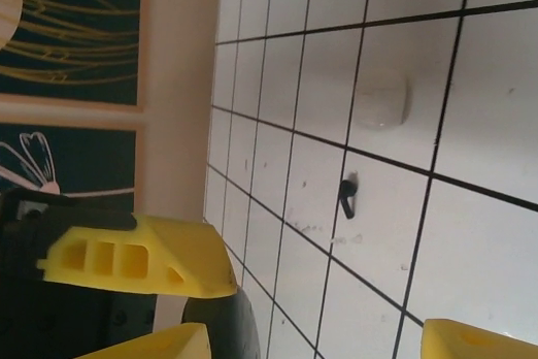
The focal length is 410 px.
Assuming the gripper stays put, which way should the charging case at pixel 380,106 be moved to align with it? Pick left or right.
A: right B: left
B
Which way in the image, up or down, should the robot move the earbud to put it at the charging case at pixel 380,106?
A: down B: up
B
With the gripper held fixed, is a leftward move what the earbud needs to line up with it?
A: Yes B: No
A
Moving 5 inches along the pointing direction, do the gripper's fingertips overshoot the charging case at pixel 380,106?
A: No B: Yes
A
